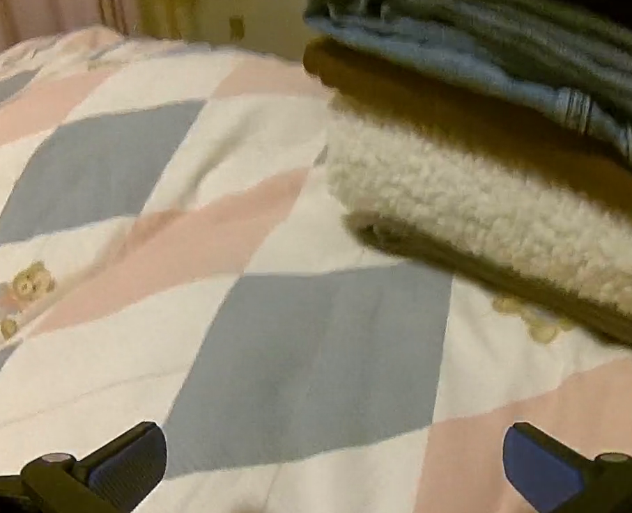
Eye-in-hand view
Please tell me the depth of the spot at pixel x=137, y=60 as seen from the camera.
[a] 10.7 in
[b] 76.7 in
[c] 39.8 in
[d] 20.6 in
[d] 20.6 in
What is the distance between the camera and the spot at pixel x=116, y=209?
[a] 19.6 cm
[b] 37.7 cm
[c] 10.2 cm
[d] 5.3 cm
[b] 37.7 cm
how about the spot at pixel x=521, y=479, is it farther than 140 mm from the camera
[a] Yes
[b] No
[b] No
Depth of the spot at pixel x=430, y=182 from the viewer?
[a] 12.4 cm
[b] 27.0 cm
[b] 27.0 cm
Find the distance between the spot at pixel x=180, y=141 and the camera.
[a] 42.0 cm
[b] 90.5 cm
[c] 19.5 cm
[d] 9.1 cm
[a] 42.0 cm
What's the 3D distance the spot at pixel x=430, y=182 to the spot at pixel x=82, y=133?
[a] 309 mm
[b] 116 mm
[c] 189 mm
[a] 309 mm
